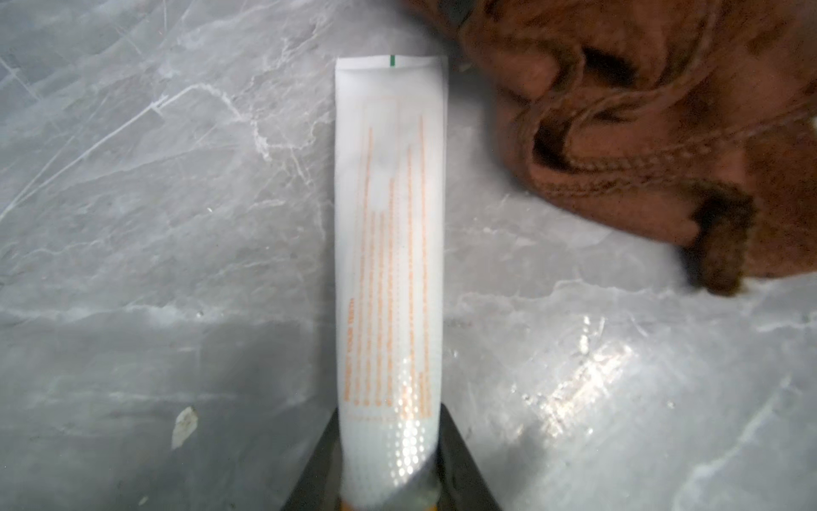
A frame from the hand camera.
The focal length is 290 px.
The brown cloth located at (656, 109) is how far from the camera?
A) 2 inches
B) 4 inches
B
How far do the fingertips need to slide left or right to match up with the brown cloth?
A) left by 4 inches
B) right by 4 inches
B
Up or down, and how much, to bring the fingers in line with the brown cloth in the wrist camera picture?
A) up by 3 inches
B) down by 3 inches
A
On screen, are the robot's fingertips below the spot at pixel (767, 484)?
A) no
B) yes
A
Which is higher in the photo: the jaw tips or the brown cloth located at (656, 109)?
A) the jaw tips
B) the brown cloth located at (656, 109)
B
